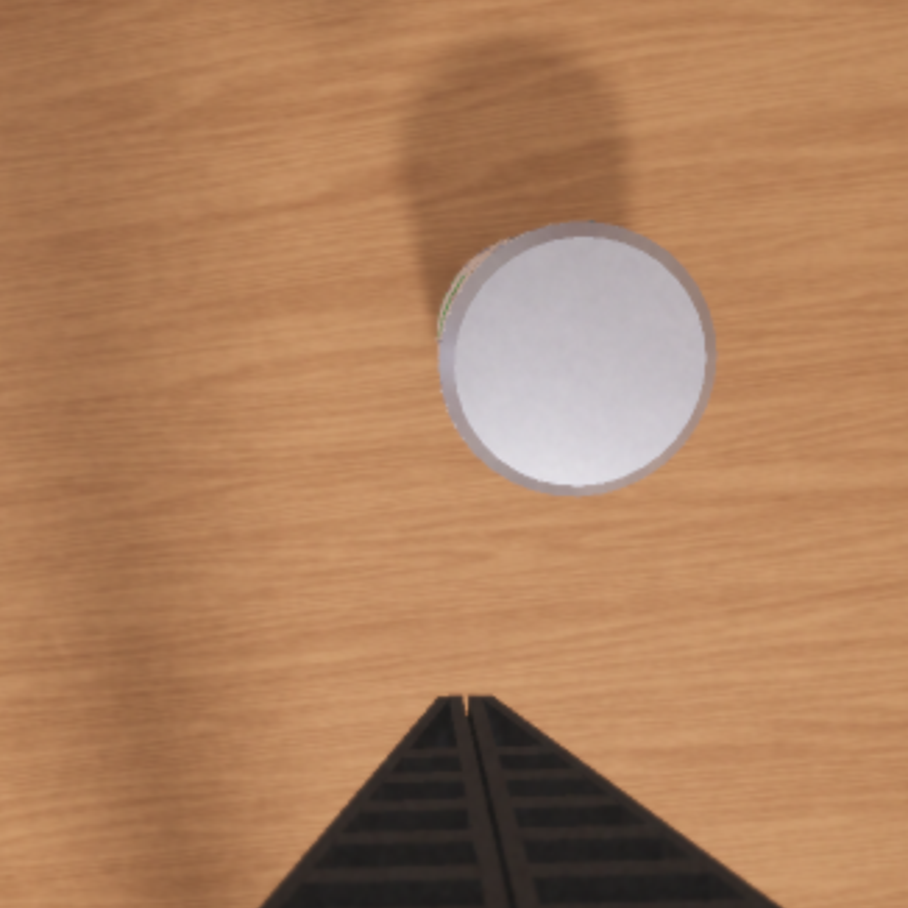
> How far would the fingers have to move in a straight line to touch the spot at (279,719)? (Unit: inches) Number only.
10.4
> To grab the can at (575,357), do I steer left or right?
right
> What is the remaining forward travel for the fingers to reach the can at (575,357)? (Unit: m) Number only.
0.118
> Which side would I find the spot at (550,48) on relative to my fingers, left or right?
right
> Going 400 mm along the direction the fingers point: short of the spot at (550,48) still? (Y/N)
N
